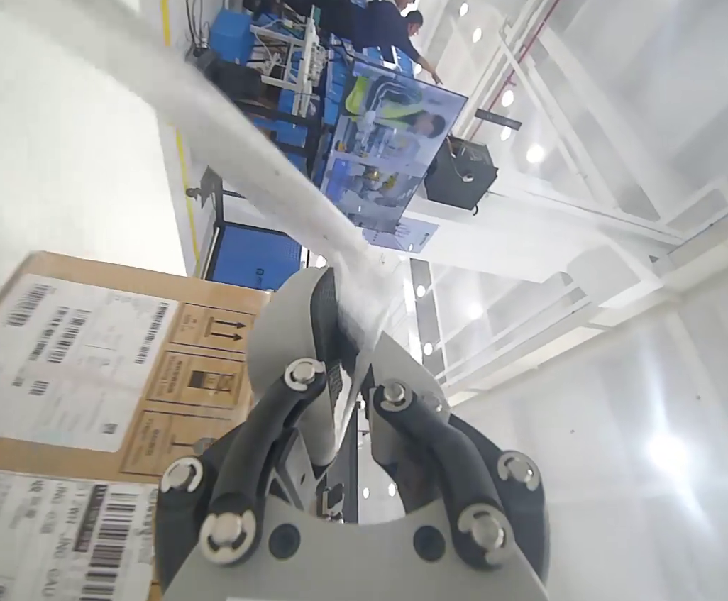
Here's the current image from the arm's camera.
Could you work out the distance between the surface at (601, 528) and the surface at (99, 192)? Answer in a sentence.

The estimated distance from the surface at (99, 192) to the surface at (601, 528) is 565 cm.

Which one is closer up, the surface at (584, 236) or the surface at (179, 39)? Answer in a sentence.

Of the two, the surface at (584, 236) and the surface at (179, 39), the one nearest the camera is the surface at (179, 39).

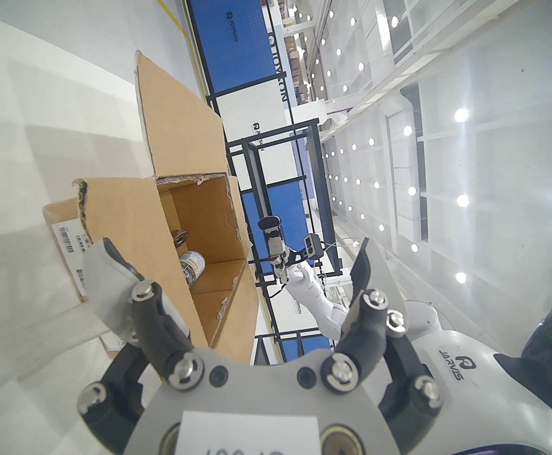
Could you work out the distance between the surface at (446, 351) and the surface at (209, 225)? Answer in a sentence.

The estimated distance from the surface at (209, 225) to the surface at (446, 351) is 60 cm.

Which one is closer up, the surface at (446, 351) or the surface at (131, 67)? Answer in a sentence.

Of the two, the surface at (446, 351) and the surface at (131, 67), the one nearest the camera is the surface at (446, 351).

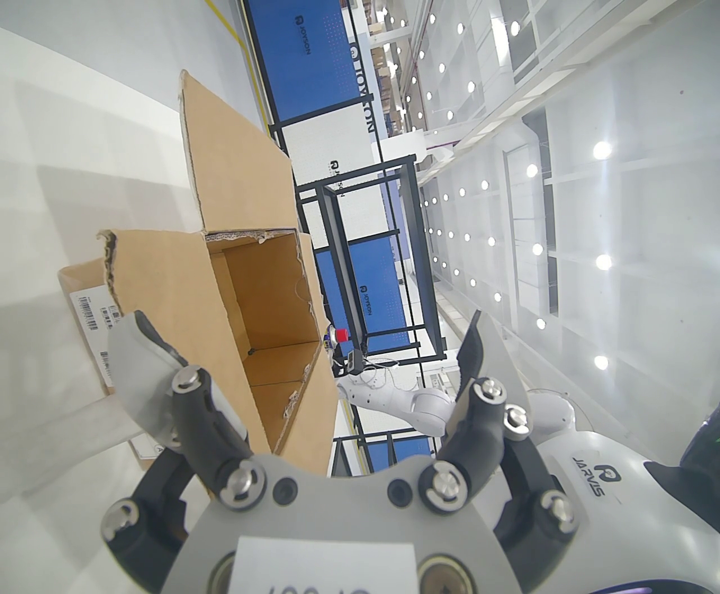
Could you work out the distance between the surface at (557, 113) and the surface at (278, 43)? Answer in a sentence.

The estimated distance from the surface at (278, 43) to the surface at (557, 113) is 403 cm.

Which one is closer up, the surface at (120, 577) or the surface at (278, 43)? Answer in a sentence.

Of the two, the surface at (120, 577) and the surface at (278, 43), the one nearest the camera is the surface at (120, 577).

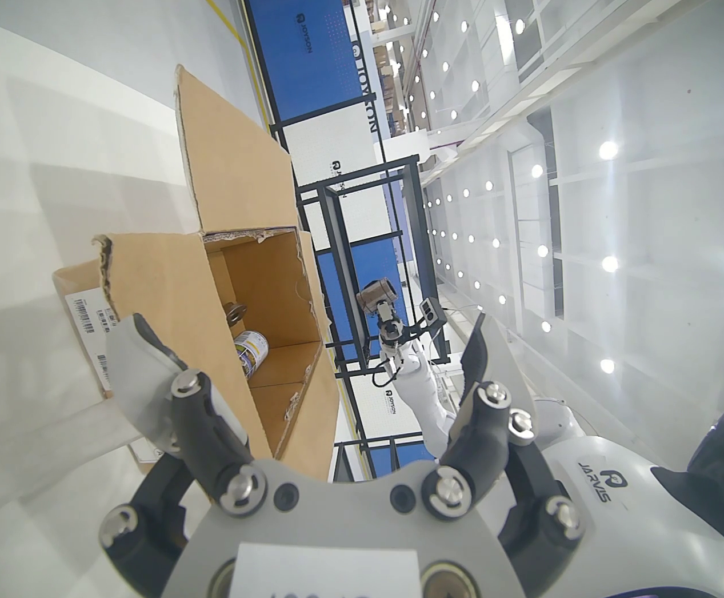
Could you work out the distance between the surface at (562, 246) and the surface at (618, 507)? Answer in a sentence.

The estimated distance from the surface at (618, 507) to the surface at (562, 246) is 516 cm.

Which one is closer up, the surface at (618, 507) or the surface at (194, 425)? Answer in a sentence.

Of the two, the surface at (618, 507) and the surface at (194, 425), the one nearest the camera is the surface at (194, 425).

